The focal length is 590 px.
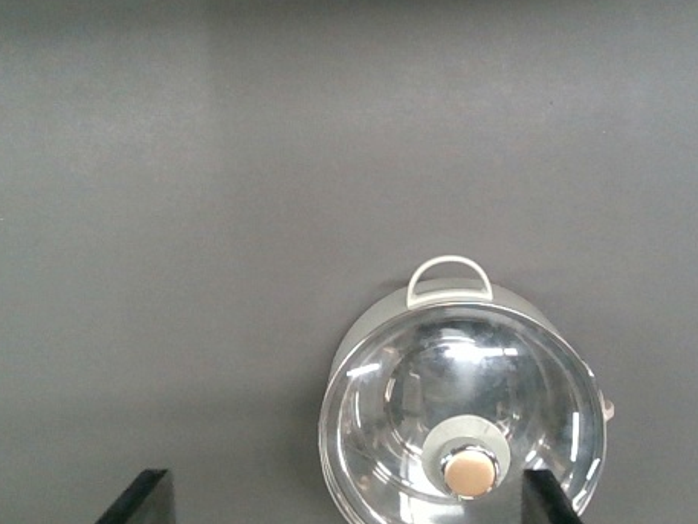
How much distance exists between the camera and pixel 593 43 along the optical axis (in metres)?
0.57

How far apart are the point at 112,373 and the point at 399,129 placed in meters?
0.40

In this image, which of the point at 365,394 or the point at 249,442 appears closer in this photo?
the point at 365,394

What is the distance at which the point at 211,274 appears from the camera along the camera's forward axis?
2.044 ft

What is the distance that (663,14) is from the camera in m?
0.56

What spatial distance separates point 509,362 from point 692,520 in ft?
0.94

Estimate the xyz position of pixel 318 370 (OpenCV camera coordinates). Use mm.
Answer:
(-32, 115, 626)

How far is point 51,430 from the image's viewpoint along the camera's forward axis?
655 millimetres

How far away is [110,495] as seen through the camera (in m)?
0.66

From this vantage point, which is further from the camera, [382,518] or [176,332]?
[176,332]

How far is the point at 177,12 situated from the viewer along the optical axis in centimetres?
59.9

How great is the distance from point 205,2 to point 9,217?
30.1 cm

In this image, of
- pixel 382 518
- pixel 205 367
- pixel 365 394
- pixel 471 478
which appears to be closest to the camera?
pixel 471 478

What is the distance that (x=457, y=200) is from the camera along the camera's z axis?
0.60 metres

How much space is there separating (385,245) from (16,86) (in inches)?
16.10

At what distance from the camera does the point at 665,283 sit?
589mm

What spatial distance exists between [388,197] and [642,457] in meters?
0.39

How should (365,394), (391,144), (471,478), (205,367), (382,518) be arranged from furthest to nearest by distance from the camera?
(205,367) → (391,144) → (365,394) → (382,518) → (471,478)

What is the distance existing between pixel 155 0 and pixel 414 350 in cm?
43.1

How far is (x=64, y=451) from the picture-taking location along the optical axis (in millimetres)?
656

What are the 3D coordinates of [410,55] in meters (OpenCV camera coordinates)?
(0.061, -0.203, 0.586)

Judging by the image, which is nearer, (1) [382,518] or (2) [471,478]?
(2) [471,478]

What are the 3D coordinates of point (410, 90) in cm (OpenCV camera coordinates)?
(6.1, -16.9, 58.9)
